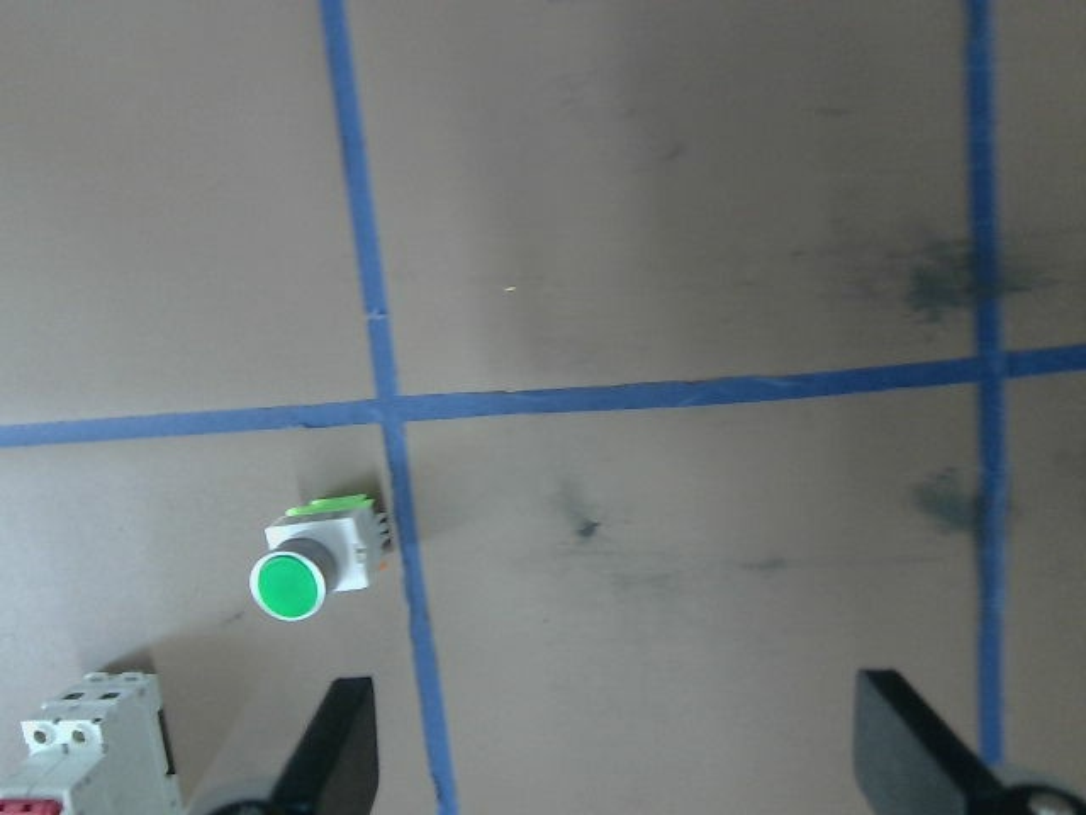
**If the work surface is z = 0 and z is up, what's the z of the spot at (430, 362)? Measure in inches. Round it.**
0

